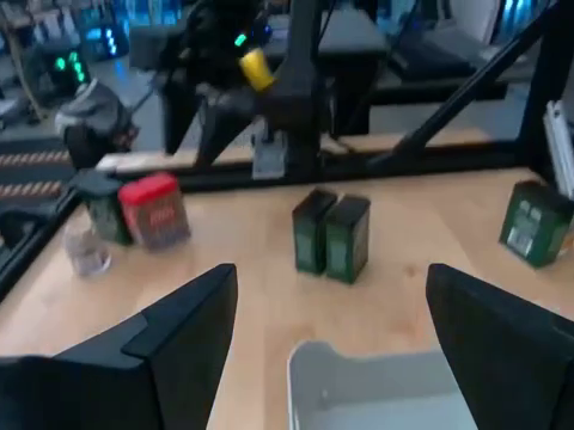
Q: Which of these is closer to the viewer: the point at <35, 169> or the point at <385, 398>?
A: The closer one is the point at <385, 398>.
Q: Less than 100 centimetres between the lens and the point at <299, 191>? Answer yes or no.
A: yes
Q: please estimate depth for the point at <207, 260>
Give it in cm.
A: Its depth is about 47 centimetres.
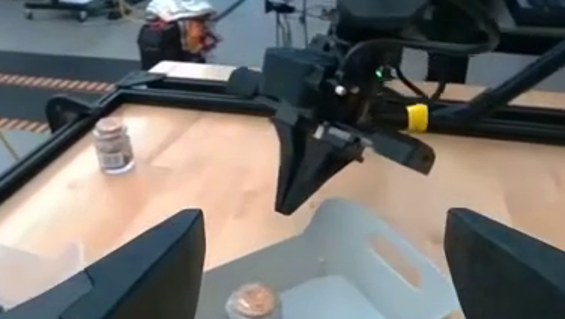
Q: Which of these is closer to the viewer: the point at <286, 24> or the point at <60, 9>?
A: The closer one is the point at <286, 24>.
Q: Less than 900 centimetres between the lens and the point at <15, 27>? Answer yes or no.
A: yes
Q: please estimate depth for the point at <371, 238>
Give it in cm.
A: Its depth is about 39 centimetres.
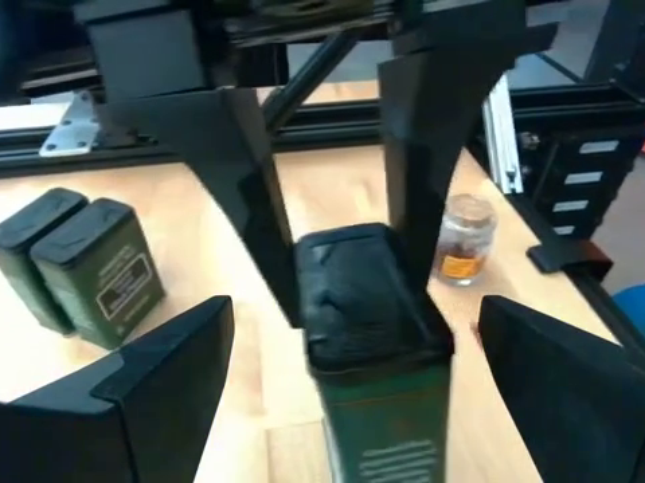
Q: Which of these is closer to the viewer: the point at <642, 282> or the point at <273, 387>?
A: The closer one is the point at <273, 387>.
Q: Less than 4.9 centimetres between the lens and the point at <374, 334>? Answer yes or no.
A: no
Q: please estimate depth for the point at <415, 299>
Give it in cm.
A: Its depth is about 10 centimetres.
